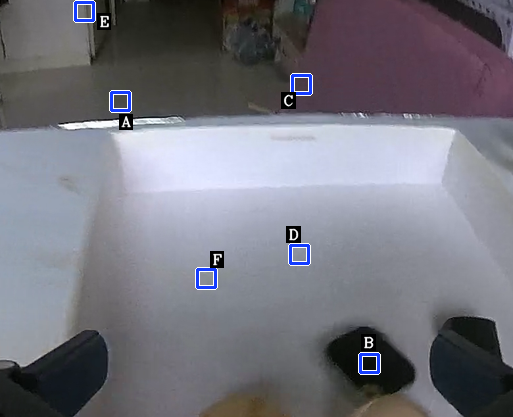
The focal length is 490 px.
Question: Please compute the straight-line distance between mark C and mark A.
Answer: 46.4 in

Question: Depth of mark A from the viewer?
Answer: 87.1 in

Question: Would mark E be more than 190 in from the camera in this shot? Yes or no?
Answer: No

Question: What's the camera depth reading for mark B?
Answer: 9.4 in

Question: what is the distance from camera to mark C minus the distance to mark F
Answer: 40.5 in

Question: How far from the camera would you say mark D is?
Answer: 12.5 in

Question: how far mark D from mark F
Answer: 2.5 in

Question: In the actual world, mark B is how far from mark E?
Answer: 103.8 in

